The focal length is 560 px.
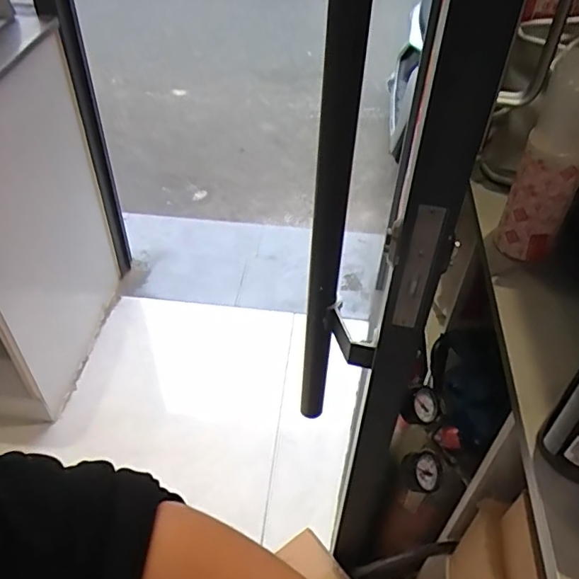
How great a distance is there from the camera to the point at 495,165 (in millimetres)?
776

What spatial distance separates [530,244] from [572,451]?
27.2cm

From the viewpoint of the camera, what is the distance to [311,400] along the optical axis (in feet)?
2.897

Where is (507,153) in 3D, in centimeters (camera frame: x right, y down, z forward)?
(29.4, -18.3, 75.0)

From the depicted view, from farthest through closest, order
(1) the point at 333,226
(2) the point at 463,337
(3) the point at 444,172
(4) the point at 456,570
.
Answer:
(2) the point at 463,337
(4) the point at 456,570
(1) the point at 333,226
(3) the point at 444,172

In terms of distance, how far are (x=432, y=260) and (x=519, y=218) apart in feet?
0.575

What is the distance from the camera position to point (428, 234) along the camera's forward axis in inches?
19.92

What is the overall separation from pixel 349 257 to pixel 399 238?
1.660 metres

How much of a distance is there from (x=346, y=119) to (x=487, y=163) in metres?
0.341

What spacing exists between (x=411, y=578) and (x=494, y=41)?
86.0 cm

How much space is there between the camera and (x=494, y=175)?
30.04 inches

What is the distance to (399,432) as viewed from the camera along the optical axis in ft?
2.927

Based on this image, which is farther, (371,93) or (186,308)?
(371,93)

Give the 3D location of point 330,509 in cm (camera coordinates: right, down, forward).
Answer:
(10.0, 53.9, 135.9)

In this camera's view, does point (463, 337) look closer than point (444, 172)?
No

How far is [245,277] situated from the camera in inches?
73.53

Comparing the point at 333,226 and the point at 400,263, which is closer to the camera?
the point at 400,263

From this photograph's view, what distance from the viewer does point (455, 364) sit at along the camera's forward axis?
84.4cm

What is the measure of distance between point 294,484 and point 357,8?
3.866ft

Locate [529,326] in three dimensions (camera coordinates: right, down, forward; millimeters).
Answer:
(264, 41, 611)

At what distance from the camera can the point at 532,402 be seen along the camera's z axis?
1.768 feet

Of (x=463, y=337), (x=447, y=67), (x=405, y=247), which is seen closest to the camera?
(x=447, y=67)

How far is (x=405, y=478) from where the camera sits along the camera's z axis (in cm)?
73.2
